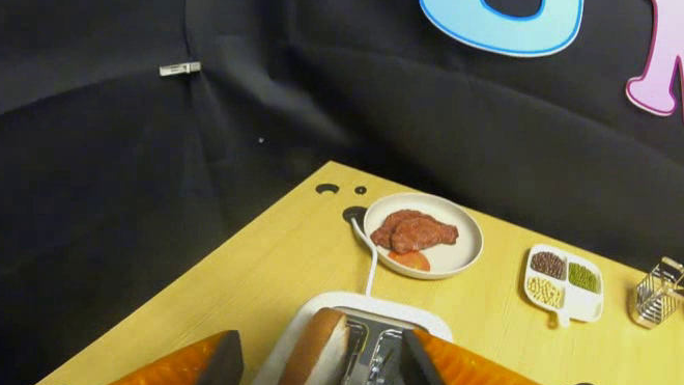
Input: Which one's nearer, the spot at <578, 147> or the spot at <380, 365>? Answer in JSON.
Output: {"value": "spot at <380, 365>"}
Input: i need the depth for the spot at <367, 116>
Measure in cm. Answer in JSON.
Output: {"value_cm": 66.4}
Input: Say the depth of the spot at <260, 281>. Measure in cm. Answer in JSON.
Output: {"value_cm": 43.2}
Input: What's the camera depth reading for the spot at <534, 5>? Measure in cm. Answer in JSON.
Output: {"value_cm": 39.7}
Input: How far away from the viewer does the spot at <171, 18> sit? Measure in cm. Answer in JSON.
Output: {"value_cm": 55.7}
Input: What is the direct line distance between the spot at <380, 365> and the spot at <260, 281>? Measure in cm. Answer in JSON.
Output: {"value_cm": 28.2}
